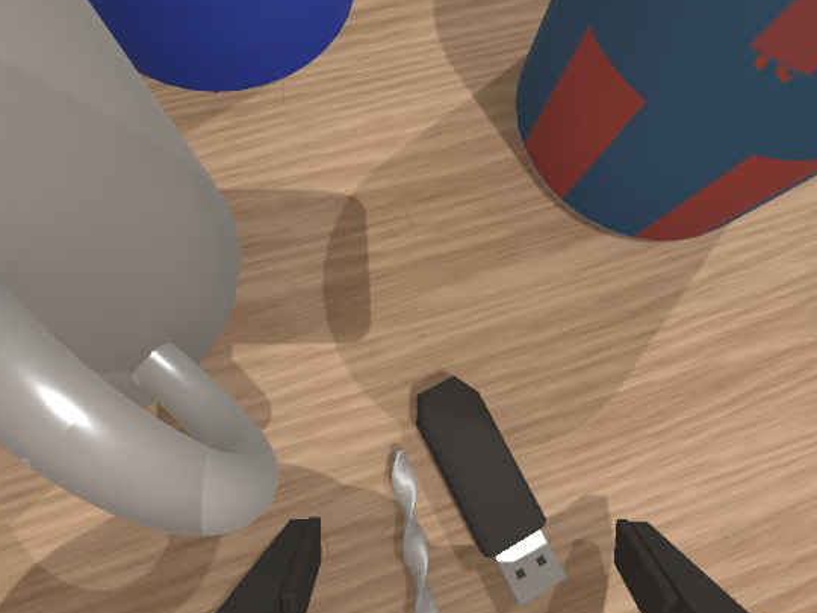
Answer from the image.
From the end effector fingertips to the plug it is 1.2 centimeters.
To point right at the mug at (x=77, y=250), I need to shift 5.3 centimeters left and 6.6 centimeters up.
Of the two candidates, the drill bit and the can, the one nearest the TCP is the drill bit.
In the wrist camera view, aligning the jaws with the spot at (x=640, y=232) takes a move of 4.6 centimeters right and 6.5 centimeters up.
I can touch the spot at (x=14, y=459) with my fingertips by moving 10.1 centimeters left, 1.5 centimeters up and 0.5 centimeters forward.
